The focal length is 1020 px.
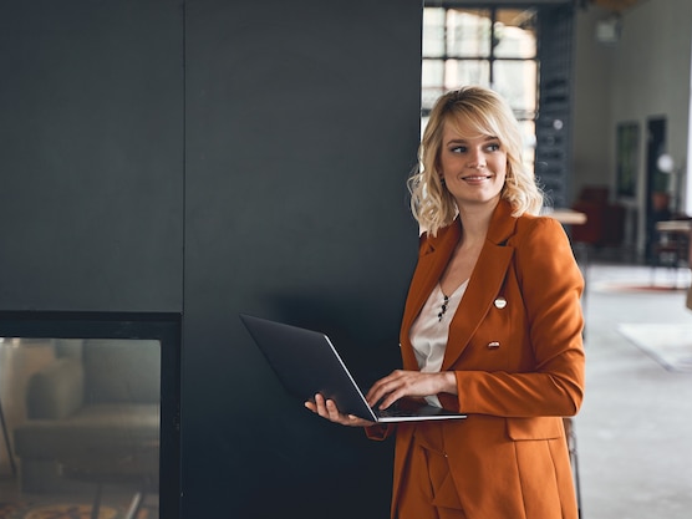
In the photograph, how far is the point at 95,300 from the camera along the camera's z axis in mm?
2551

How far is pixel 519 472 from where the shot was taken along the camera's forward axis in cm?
203

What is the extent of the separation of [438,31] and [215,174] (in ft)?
43.0

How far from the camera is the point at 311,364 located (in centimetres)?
200

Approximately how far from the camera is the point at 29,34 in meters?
2.52

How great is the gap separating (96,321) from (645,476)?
344 cm

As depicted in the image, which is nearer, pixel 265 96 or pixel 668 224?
pixel 265 96

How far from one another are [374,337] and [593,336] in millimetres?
7056

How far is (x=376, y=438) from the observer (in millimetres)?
2339

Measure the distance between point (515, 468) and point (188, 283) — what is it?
961mm

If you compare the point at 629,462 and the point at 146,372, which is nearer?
the point at 146,372

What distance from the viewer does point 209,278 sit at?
2.54 m

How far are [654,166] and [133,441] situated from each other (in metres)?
15.6

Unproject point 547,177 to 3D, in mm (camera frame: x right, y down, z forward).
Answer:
(2520, -1030, 12838)

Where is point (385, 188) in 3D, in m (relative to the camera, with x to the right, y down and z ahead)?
(0.10, -0.18, 2.55)

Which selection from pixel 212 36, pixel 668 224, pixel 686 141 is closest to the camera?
pixel 212 36

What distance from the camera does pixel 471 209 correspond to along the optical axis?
2.16 metres

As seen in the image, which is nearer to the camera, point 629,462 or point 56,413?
point 56,413

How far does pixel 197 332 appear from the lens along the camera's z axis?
2.55 m

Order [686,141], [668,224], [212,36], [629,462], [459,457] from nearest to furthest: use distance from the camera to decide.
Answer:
[459,457]
[212,36]
[629,462]
[668,224]
[686,141]

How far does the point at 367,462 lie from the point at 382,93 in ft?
3.06

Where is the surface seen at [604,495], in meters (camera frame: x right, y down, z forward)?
(1.21, 1.11, 4.79)

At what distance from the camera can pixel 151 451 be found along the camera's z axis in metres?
2.64
